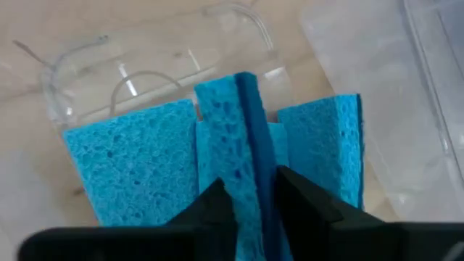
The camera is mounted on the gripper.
Say how far the tool tip is from the flat blue rectangular sponge located at (x=243, y=156). Round it. 3cm
